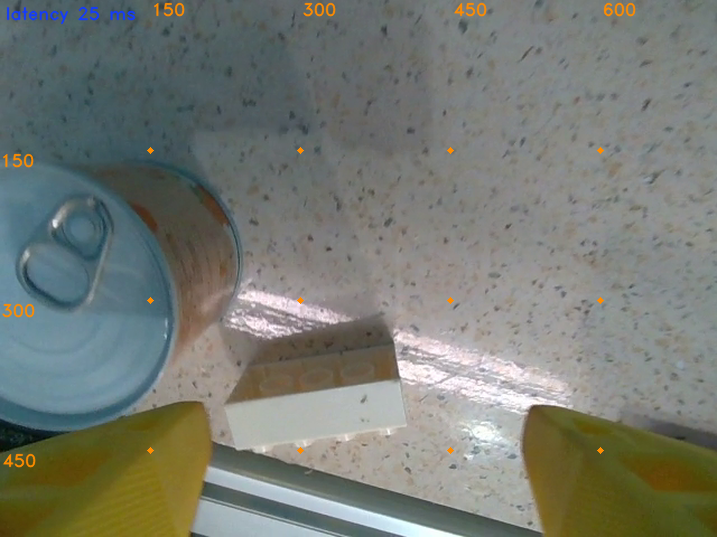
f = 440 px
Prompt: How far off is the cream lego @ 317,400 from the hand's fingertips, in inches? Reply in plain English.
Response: The gap is 2.5 in.

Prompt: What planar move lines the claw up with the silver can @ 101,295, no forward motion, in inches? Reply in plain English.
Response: Go 2.8 in left and 0.5 in up.

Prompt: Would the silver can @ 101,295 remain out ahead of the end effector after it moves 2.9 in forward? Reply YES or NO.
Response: NO

